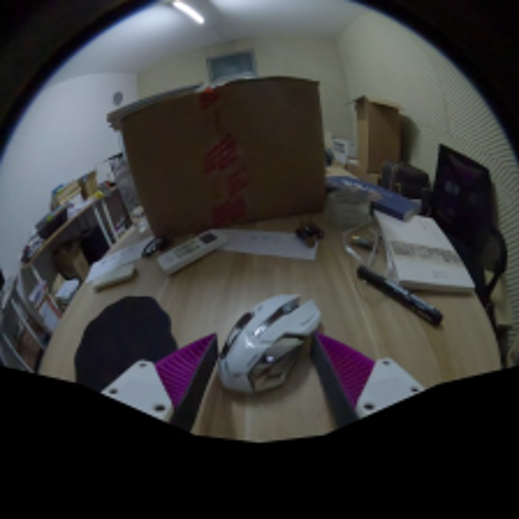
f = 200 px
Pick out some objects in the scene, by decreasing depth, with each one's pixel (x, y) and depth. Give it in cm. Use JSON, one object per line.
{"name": "cardboard box", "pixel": [355, 170], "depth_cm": 192.6}
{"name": "cardboard box", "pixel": [378, 121], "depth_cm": 131.1}
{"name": "white paper sheet", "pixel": [130, 253], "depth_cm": 42.3}
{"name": "blue book", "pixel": [395, 205], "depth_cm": 39.1}
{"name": "white remote control", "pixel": [205, 244], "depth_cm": 36.3}
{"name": "white paper sheet", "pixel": [290, 246], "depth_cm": 35.3}
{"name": "cardboard box", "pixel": [251, 149], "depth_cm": 34.9}
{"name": "white remote control", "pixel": [121, 274], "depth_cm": 33.2}
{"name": "black mouse pad", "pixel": [130, 330], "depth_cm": 23.4}
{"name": "black marker pen", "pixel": [413, 302], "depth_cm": 19.7}
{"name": "white computer mouse", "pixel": [260, 351], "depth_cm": 14.9}

